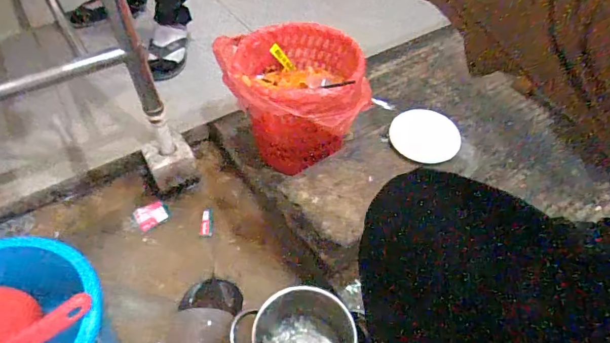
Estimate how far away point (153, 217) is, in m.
0.931
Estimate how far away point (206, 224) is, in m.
0.931
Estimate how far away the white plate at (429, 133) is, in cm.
85.6
